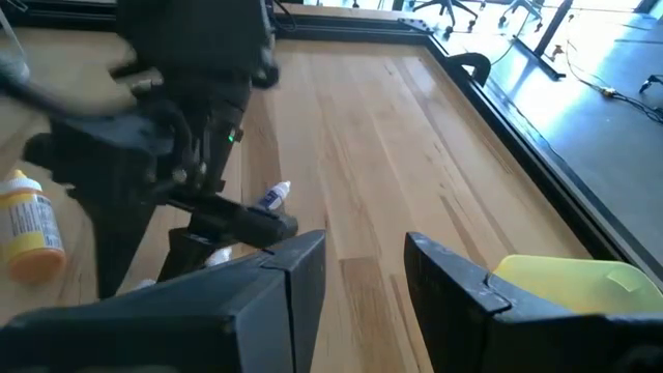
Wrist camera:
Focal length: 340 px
The yellow-orange bottle lies ahead of the gripper tips, along the gripper axis, by 12.1 centimetres.
In gripper coordinates, the vertical delta from the gripper's pointing axis to the yellow-orange bottle is 7.9 centimetres down.
To bring the tool in line with the yellow-orange bottle, nudge it left.
